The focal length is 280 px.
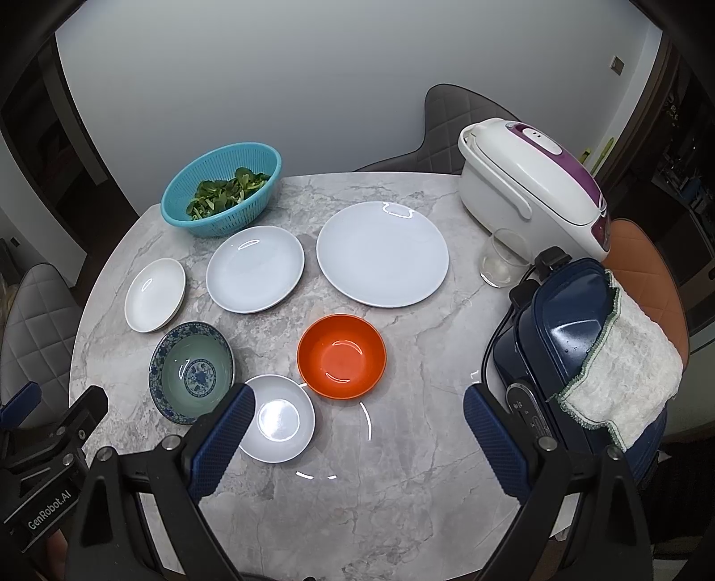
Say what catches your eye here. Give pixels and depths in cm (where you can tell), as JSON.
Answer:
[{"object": "orange bowl", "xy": [342, 355], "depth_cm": 37.9}, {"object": "small white bowl", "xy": [277, 418], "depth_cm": 34.4}, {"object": "white-and-purple rice cooker", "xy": [532, 188], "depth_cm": 33.0}, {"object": "clear glass", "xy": [503, 259]}]

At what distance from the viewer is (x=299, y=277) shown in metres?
0.43

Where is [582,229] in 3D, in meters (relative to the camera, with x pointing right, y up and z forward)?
(0.348, 0.120, 0.302)

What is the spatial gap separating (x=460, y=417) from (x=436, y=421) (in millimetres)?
38

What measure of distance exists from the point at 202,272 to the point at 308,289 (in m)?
0.22

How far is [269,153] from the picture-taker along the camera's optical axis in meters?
0.49

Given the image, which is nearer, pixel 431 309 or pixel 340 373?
pixel 340 373

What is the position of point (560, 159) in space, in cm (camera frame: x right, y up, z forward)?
(34.2, 25.0, 31.4)

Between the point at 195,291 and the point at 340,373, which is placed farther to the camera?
the point at 195,291

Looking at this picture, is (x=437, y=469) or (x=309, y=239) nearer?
(x=437, y=469)

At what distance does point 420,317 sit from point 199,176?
580 mm

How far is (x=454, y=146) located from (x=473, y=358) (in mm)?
846

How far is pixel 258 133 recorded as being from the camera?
845 mm

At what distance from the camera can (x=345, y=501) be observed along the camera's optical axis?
11.68 inches

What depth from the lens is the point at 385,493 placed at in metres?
0.30

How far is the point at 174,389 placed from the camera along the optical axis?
1.096 feet

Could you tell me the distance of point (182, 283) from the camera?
437 millimetres

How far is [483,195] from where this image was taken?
43.0 centimetres
